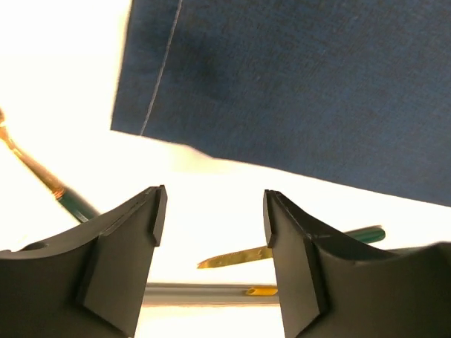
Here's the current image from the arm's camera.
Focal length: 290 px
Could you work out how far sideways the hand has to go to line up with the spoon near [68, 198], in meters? 0.105 meters left.
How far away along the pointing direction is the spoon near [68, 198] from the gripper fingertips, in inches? 1.1 inches.
